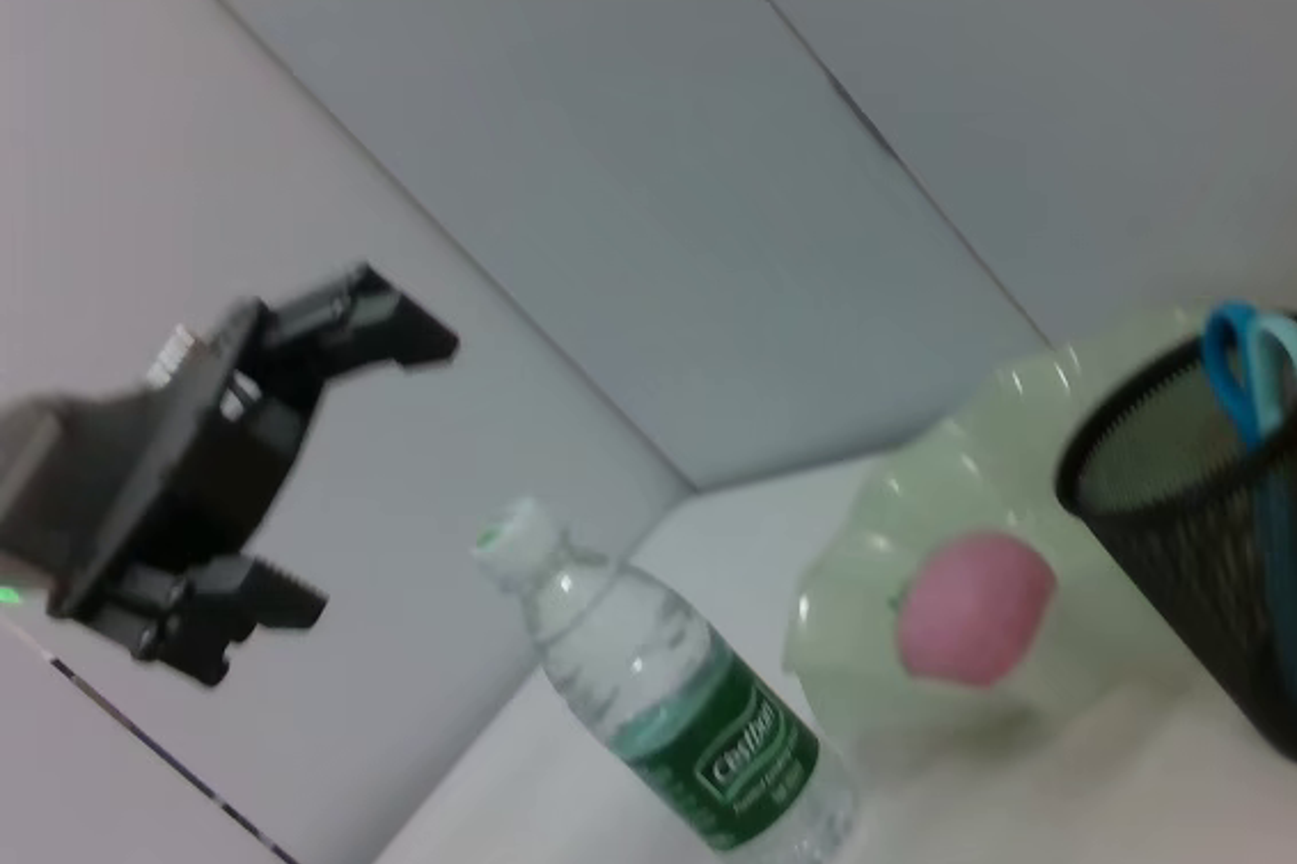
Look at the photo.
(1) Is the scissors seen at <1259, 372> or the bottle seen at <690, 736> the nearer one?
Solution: scissors
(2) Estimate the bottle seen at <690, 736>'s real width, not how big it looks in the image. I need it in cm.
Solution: 5.7
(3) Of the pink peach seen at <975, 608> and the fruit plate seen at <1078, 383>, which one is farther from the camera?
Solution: fruit plate
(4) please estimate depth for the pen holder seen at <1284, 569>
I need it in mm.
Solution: 360
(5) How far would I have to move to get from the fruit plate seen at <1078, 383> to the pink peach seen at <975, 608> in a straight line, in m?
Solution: 0.142
